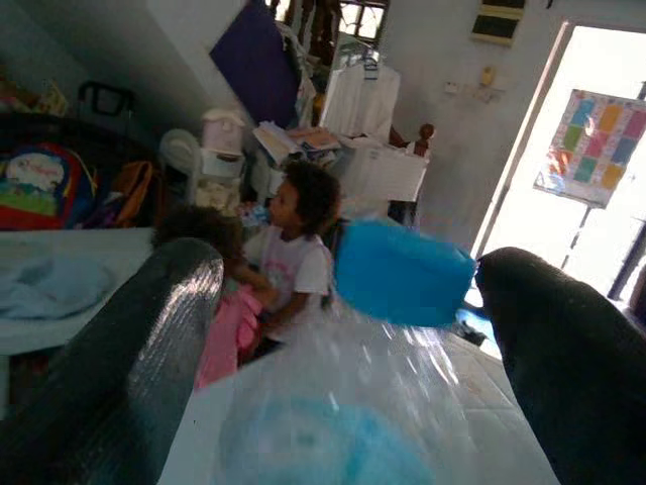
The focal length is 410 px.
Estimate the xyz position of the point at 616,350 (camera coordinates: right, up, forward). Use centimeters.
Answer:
(4.5, -1.7, 6.3)

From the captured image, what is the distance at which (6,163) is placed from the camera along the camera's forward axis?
3.724 ft

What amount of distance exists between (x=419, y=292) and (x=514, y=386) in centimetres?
2.8

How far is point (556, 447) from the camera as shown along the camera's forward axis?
0.07 m

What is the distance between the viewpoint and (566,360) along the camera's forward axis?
70mm

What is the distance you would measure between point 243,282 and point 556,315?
2.860 ft

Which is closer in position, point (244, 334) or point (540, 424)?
point (540, 424)

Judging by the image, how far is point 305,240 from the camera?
3.695ft

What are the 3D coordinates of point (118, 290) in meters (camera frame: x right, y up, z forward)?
(-0.037, -0.010, 0.074)

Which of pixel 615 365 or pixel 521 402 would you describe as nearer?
pixel 615 365

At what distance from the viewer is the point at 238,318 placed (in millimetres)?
918

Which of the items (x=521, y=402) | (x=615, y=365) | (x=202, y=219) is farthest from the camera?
(x=202, y=219)

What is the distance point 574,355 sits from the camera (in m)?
0.07

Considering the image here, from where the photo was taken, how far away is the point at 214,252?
9.7cm

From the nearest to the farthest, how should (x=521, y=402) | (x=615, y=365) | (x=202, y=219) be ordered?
1. (x=615, y=365)
2. (x=521, y=402)
3. (x=202, y=219)

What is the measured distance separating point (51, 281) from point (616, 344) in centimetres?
102.7

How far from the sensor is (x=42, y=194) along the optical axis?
113.8cm

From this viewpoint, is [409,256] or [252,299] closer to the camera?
[409,256]

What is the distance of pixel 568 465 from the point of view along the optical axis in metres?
0.07

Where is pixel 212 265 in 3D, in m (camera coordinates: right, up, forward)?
(-0.025, -0.006, 0.094)

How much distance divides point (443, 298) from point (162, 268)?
0.194 feet

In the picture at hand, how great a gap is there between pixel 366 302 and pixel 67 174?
4.451 ft
